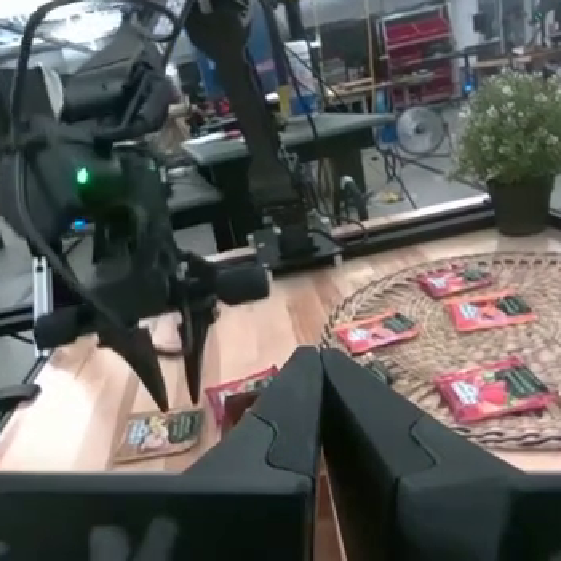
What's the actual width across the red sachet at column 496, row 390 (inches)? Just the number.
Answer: 3.0
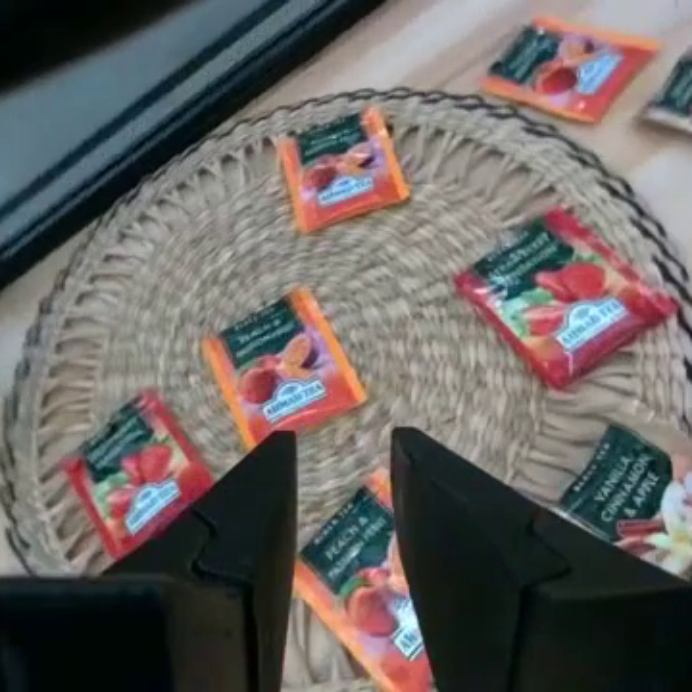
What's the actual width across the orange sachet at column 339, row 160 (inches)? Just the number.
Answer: 2.5
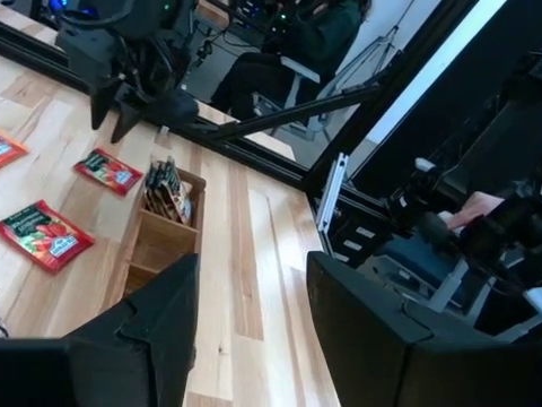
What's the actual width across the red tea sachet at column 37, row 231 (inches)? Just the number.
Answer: 2.9
